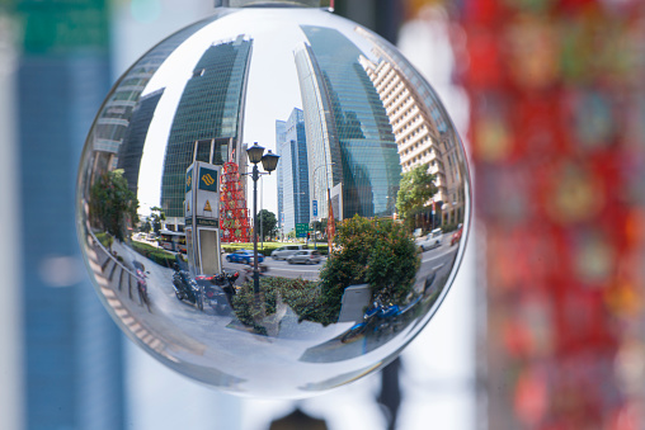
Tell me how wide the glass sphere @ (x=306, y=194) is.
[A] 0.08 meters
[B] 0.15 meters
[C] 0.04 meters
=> [A]
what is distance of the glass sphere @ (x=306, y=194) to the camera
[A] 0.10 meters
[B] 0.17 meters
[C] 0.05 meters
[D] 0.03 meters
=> [B]
